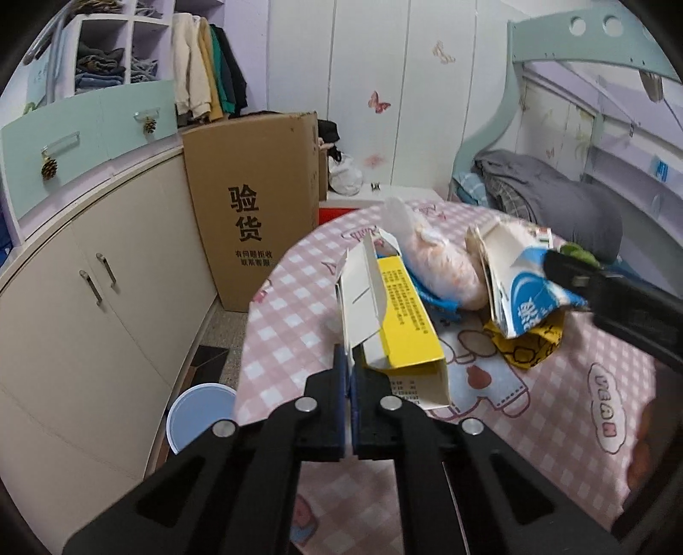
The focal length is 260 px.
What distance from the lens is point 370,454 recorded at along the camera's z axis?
6.2 centimetres

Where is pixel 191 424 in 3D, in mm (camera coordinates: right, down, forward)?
(-444, 405, 595)

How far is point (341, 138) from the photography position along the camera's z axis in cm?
132.8

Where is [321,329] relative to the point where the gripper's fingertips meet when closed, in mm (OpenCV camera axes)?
(-17, 0, 73)

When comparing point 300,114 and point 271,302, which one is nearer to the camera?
point 271,302

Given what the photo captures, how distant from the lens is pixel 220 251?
3.193ft

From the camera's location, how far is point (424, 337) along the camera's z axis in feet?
0.32

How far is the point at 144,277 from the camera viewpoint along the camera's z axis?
0.64 m

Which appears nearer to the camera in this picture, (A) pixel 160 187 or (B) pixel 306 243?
(B) pixel 306 243

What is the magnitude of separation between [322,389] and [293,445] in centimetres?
2.9

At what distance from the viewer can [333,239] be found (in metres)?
0.31

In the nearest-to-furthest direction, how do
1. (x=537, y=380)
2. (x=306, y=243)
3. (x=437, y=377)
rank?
1. (x=437, y=377)
2. (x=537, y=380)
3. (x=306, y=243)

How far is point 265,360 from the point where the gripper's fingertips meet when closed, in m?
0.08

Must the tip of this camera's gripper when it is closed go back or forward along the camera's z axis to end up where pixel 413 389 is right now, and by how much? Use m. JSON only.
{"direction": "back", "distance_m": 0.035}

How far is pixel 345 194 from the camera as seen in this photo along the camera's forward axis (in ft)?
4.28

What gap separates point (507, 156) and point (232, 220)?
1.45 m

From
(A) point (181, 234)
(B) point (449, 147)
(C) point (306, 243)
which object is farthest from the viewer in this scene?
(B) point (449, 147)

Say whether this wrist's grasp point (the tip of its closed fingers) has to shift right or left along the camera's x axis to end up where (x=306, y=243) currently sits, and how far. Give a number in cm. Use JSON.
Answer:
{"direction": "left", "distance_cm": 4.3}

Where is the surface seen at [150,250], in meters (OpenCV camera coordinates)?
(-0.600, -0.109, 0.654)

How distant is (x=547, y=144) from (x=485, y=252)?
186.1 centimetres

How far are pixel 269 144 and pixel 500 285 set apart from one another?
30.70 inches

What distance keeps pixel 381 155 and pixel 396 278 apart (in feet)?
4.85

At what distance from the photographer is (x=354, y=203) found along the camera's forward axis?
126.3 centimetres

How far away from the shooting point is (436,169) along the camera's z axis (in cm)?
141.9

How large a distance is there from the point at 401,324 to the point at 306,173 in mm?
800

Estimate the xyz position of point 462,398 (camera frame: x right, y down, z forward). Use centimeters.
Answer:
(8.2, 7.7, 15.6)

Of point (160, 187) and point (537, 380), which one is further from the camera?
point (160, 187)
